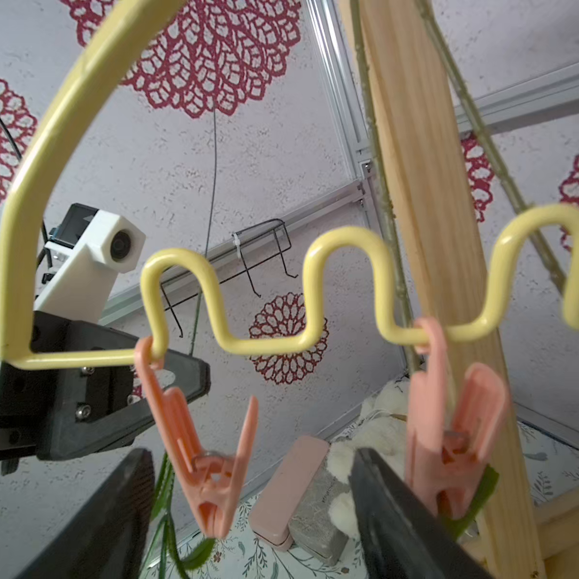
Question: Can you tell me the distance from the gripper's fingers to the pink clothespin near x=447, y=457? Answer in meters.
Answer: about 0.07 meters

